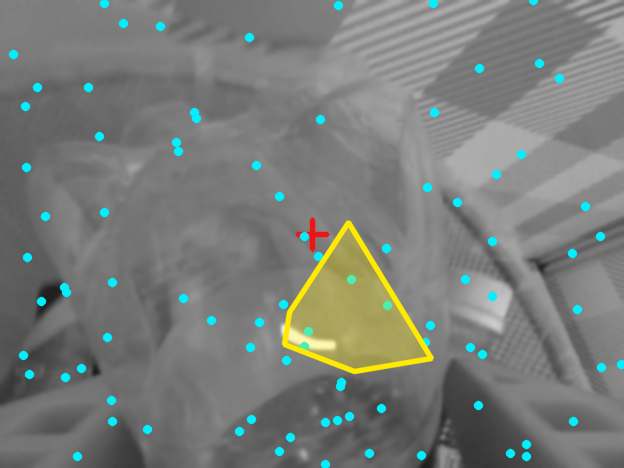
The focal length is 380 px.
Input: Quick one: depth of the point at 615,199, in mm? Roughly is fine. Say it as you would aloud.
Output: Five hundred fifty millimetres
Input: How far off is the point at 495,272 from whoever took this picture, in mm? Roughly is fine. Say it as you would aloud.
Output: One hundred eighty-two millimetres
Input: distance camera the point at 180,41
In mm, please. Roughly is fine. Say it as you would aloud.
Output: Two hundred six millimetres
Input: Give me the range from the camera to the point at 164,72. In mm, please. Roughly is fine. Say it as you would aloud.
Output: One hundred thirty millimetres
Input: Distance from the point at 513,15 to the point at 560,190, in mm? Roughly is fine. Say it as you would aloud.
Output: Three hundred thirty millimetres
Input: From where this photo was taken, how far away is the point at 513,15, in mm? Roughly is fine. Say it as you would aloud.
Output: Two hundred twenty-nine millimetres
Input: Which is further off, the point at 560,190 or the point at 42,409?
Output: The point at 560,190
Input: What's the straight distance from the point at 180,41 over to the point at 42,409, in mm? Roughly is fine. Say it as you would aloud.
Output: One hundred ninety-five millimetres
